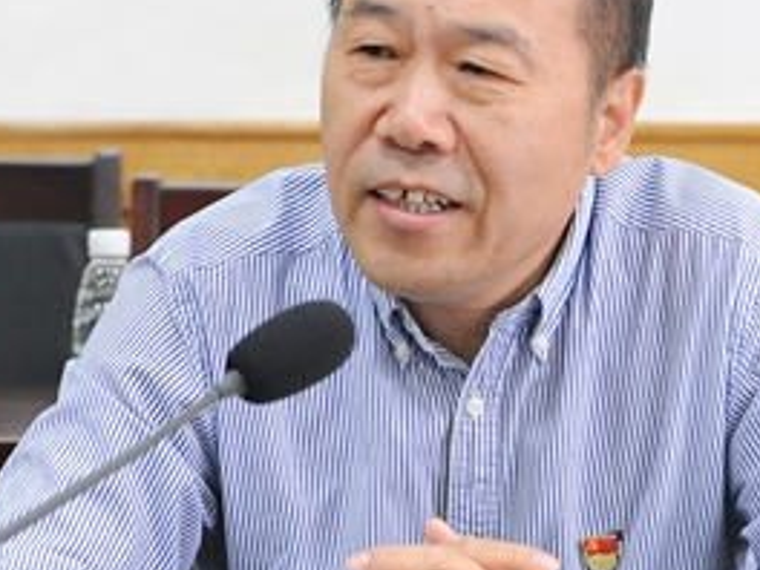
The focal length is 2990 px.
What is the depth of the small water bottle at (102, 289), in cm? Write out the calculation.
Edges: (100, 227), (75, 356)
True size: about 10.9 cm
Size in pixels = sqrt((100 - 75)^2 + (356 - 227)^2) = 131 px
Distance from the camera = focal length * true size / size in pixels = 2990 * 10.9 / 131 = 248.8 cm
